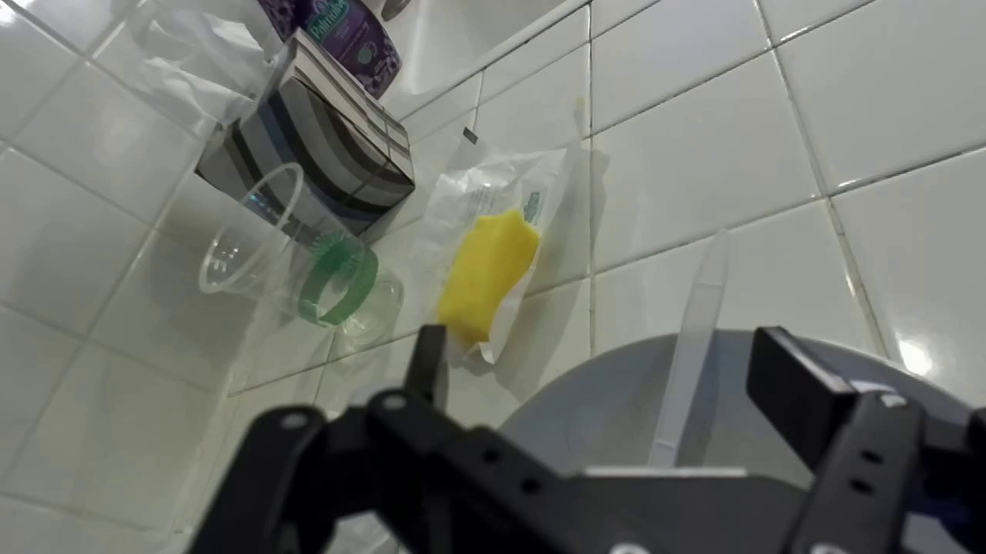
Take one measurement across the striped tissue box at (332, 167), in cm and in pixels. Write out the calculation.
Actual span ≈ 12.7 cm
Edges: (255, 106), (386, 210)
Apparent span = sqrt((386 - 255)^2 + (210 - 106)^2) = 167 px
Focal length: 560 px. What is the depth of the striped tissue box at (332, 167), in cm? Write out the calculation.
Depth = focal length * actual span / apparent span = 560 * 12.7 / 167 = 42.6 cm
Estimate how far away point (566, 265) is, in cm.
32.2
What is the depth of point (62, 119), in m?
0.464
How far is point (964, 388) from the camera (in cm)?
18.0
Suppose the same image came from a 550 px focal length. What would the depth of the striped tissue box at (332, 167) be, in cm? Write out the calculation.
Depth = focal length * actual span / apparent span = 550 * 12.7 / 167 = 41.8 cm
